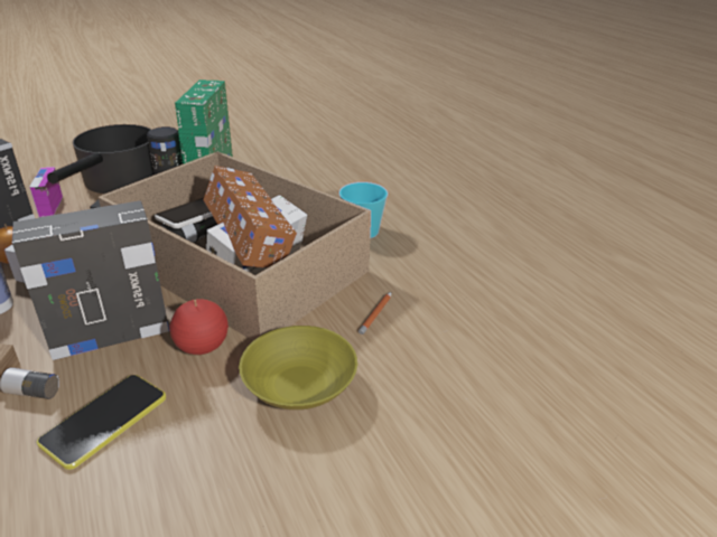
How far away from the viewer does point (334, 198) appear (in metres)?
1.03

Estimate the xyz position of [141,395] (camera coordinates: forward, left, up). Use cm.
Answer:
(79.0, 28.4, -16.6)

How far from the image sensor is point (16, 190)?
1.09 m

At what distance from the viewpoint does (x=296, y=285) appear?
90.3 cm

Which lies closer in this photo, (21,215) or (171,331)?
(171,331)

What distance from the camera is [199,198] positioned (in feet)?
3.90

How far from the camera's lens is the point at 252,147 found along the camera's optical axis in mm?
1520

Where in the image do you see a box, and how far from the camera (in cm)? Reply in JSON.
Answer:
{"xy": [249, 217], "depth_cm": 89.3}

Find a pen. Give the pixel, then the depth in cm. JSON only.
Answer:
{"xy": [374, 313], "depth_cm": 94.3}

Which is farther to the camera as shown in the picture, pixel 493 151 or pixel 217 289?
pixel 493 151

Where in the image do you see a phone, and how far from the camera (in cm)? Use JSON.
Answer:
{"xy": [100, 421], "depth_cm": 75.2}

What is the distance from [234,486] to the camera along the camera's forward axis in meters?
0.69

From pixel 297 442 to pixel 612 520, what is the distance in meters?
0.37

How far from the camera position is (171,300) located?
38.49 inches

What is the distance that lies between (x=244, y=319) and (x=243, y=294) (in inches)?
1.83

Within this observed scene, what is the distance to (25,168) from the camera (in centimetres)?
138.9

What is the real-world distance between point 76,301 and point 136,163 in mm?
529

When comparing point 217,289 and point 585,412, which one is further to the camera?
point 217,289

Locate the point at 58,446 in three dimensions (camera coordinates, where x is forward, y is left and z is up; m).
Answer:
(0.718, 0.357, -0.213)

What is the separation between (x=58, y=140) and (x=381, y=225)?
2.973ft
